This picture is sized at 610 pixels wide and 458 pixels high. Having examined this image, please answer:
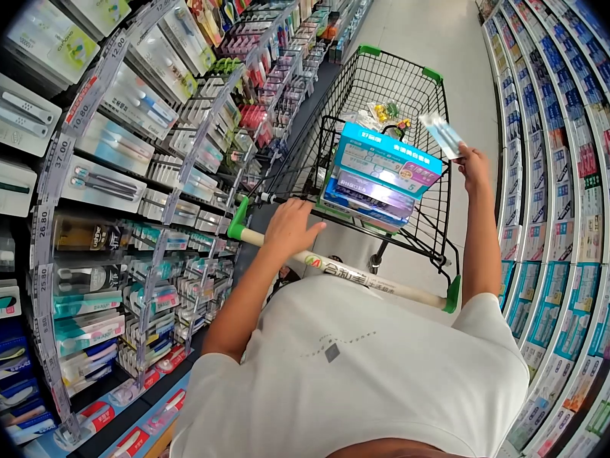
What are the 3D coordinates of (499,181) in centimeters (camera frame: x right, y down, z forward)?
(146.5, -37.1, 128.5)

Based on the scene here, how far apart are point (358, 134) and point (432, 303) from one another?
37.8cm

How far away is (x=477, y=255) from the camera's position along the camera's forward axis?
1.129 feet

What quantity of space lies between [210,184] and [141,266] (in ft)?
1.031

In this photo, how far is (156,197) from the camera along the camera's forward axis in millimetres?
471

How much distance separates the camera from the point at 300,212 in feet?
1.454

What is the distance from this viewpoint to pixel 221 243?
0.902m

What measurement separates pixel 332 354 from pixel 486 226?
0.360 metres

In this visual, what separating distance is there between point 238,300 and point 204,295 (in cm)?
58.8

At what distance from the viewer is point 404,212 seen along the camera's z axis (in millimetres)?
532

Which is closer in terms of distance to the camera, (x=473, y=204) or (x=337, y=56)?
(x=473, y=204)

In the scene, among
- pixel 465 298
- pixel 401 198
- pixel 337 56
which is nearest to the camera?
pixel 465 298

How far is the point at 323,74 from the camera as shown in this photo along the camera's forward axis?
4.496 feet

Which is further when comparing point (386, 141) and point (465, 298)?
point (386, 141)

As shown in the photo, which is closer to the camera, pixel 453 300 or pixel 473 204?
pixel 473 204

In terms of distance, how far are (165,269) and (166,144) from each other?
0.340m

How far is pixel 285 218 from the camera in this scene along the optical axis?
431 millimetres

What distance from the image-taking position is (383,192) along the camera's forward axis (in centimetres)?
52.1

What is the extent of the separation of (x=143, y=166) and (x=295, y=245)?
36.6cm

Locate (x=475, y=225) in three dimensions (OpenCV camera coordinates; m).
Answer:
(0.335, -0.008, 0.373)

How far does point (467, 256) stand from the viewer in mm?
379

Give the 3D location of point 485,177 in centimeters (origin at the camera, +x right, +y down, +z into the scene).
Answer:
(36.0, -10.4, 35.7)

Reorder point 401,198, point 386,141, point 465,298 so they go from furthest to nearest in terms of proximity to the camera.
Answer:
1. point 401,198
2. point 386,141
3. point 465,298
